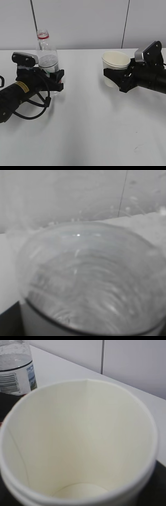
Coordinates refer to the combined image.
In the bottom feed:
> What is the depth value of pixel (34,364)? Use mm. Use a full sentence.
From where the picture was taken, pixel (34,364) is about 584 millimeters away.
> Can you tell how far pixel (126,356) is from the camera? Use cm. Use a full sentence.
From where the picture was taken, pixel (126,356) is about 44.2 centimeters away.
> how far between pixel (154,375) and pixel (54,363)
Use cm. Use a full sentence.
From pixel (154,375) to pixel (54,363) it is 29.7 centimeters.
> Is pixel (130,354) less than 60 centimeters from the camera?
Yes
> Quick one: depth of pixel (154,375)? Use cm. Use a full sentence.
Pixel (154,375) has a depth from the camera of 41.3 centimeters.
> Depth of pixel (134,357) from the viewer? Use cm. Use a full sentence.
The distance from the camera to pixel (134,357) is 42.9 centimeters.
